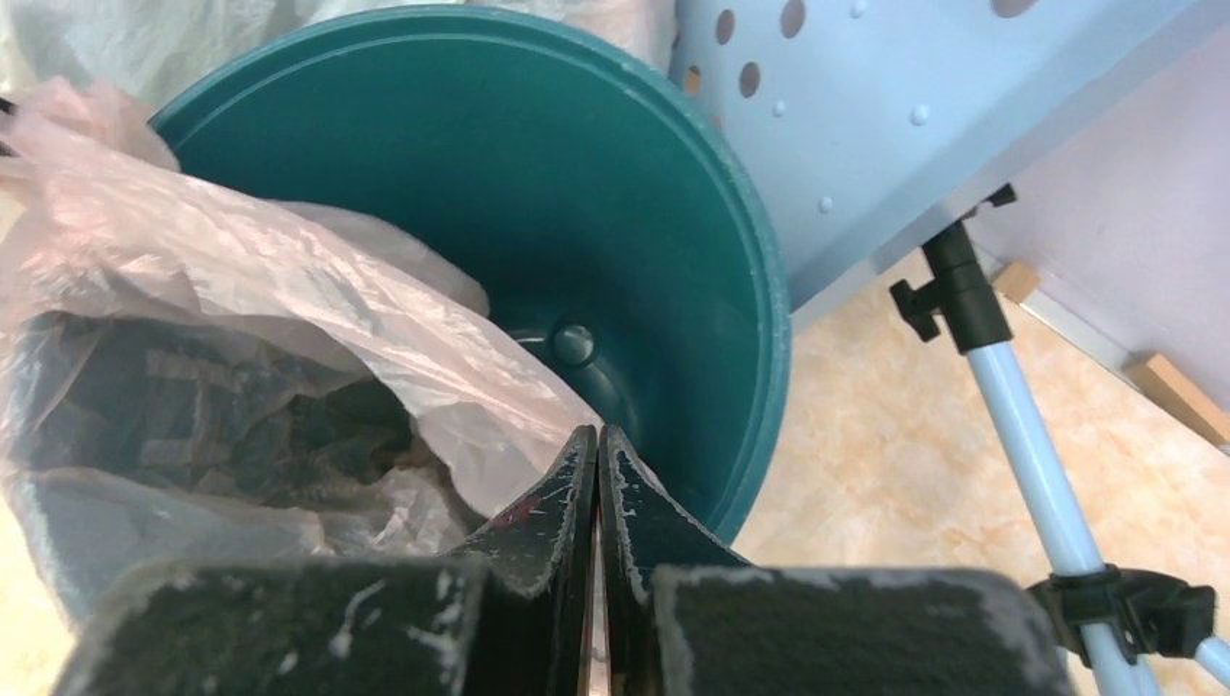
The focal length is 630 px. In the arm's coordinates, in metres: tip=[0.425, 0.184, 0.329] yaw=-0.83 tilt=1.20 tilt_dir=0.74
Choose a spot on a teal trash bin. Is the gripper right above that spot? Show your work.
Teal trash bin: at (580, 189)
Spot straight below the gripper: (610, 523)
Gap right in the picture ≈ -0.013 m
Gap up in the picture ≈ 0.142 m
Picture right, in the arm's axes = (cos(yaw), sin(yaw)) = (cos(-0.83), sin(-0.83)) = (0.675, -0.738)
Picture up, in the arm's axes = (-sin(yaw), cos(yaw)) = (0.738, 0.675)
Move = gap right · picture right + gap up · picture up = -0.013 · (0.675, -0.738) + 0.142 · (0.738, 0.675) = (0.096, 0.105) m
Goal = tip + move = (0.425, 0.184) + (0.096, 0.105) = (0.521, 0.289) m
Distance to move = √(0.096² + 0.105²) = 0.142 m
Lined up (within 0.02 m)? 0.142 ≥ 0.02, so no
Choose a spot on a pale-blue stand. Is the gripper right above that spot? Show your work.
Pale-blue stand: at (1017, 421)
Spot straight below the gripper: (610, 523)
Gap right in the picture ≈ 0.184 m
Gap up in the picture ≈ 0.032 m
Picture right, in the arm's axes = (cos(yaw), sin(yaw)) = (cos(-0.83), sin(-0.83)) = (0.675, -0.738)
Picture up, in the arm's axes = (-sin(yaw), cos(yaw)) = (0.738, 0.675)
Move = gap right · picture right + gap up · picture up = 0.184 · (0.675, -0.738) + 0.032 · (0.738, 0.675) = (0.148, -0.114) m
Goal = tip + move = (0.425, 0.184) + (0.148, -0.114) = (0.573, 0.070) m
Distance to move = √(0.148² + (-0.114)²) = 0.187 m
Lined up (within 0.02 m)? 0.187 ≥ 0.02, so no
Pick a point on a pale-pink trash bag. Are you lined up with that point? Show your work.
Pale-pink trash bag: at (218, 319)
Spot straight below the gripper: (610, 523)
Gap right in the picture ≈ -0.131 m
Gap up in the picture ≈ 0.049 m
Picture right, in the arm's axes = (cos(yaw), sin(yaw)) = (cos(-0.83), sin(-0.83)) = (0.675, -0.738)
Picture up, in the arm's axes = (-sin(yaw), cos(yaw)) = (0.738, 0.675)
Move = gap right · picture right + gap up · picture up = -0.131 · (0.675, -0.738) + 0.049 · (0.738, 0.675) = (-0.052, 0.130) m
Goal = tip + move = (0.425, 0.184) + (-0.052, 0.130) = (0.373, 0.314) m
Distance to move = √((-0.052)² + 0.130²) = 0.140 m
Lined up (within 0.02 m)? 0.140 ≥ 0.02, so no
